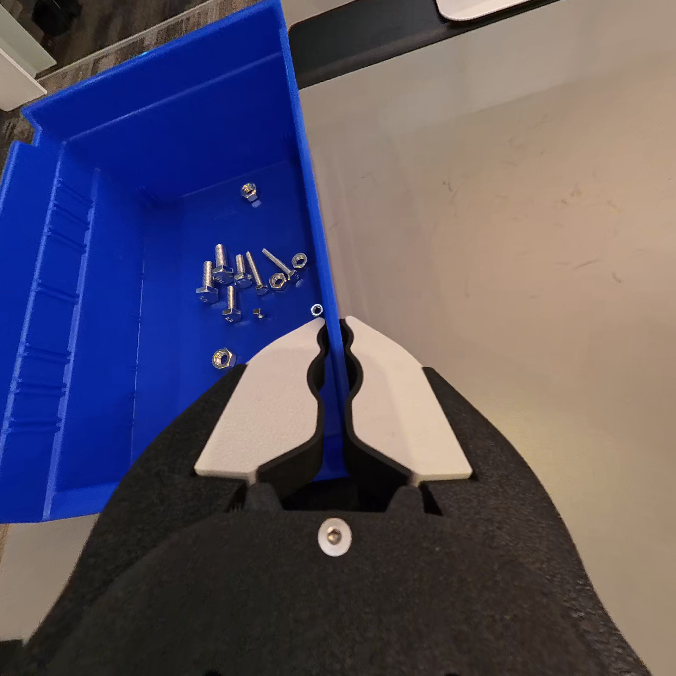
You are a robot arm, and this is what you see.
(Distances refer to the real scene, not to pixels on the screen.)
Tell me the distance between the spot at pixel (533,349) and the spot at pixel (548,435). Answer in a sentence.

The Euclidean distance from the spot at pixel (533,349) to the spot at pixel (548,435) measures 5.3 centimetres.

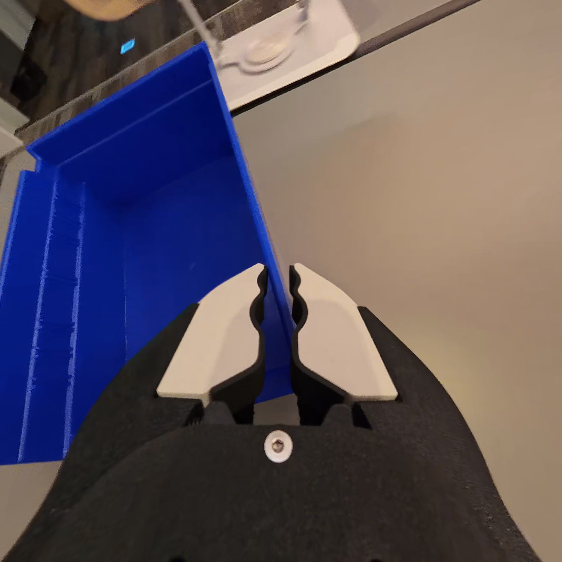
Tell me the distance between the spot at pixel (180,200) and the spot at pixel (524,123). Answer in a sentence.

The Euclidean distance from the spot at pixel (180,200) to the spot at pixel (524,123) measures 35.7 centimetres.

